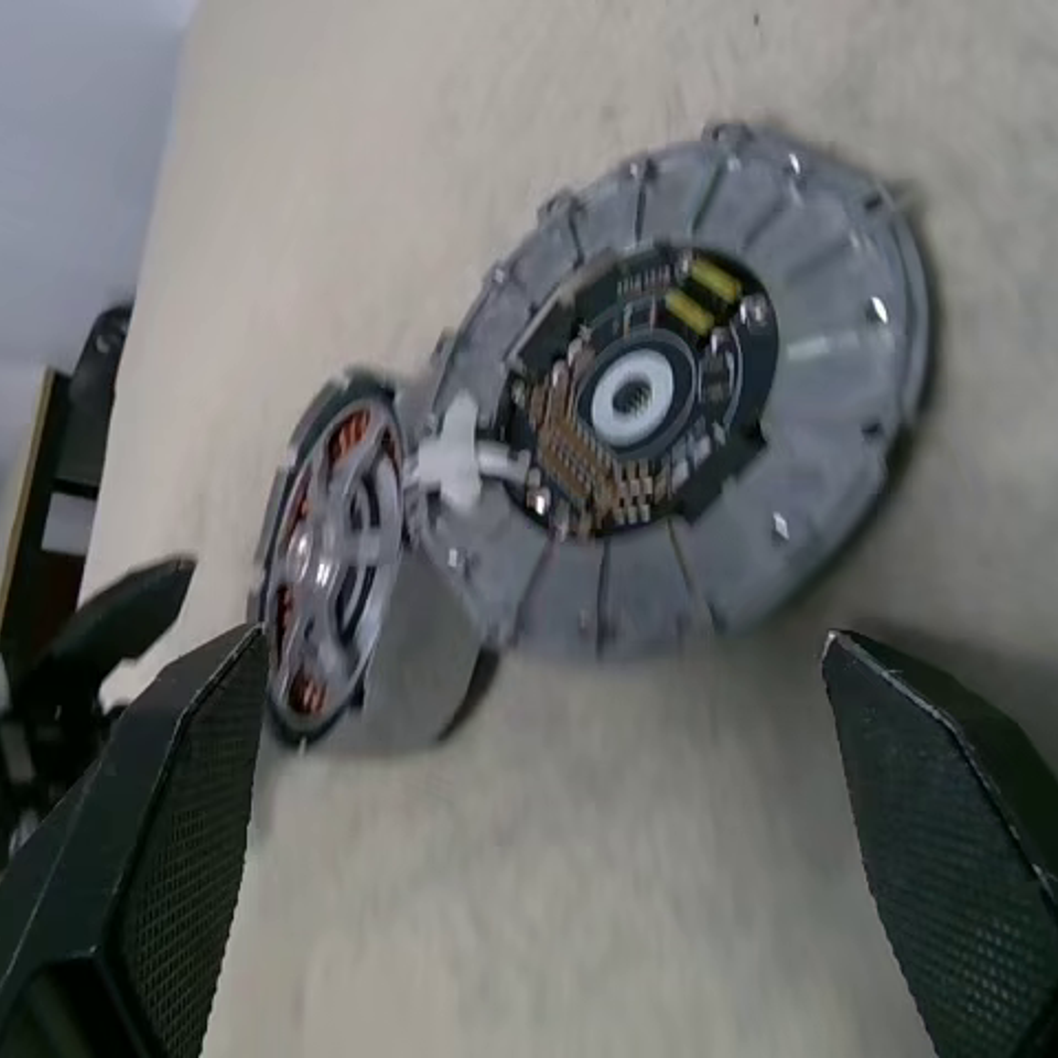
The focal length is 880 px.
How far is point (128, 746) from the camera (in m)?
0.076
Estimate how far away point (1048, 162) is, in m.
0.096
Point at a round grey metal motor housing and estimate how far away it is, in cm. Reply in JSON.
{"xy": [754, 263], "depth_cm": 11.5}
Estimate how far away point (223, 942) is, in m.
0.082
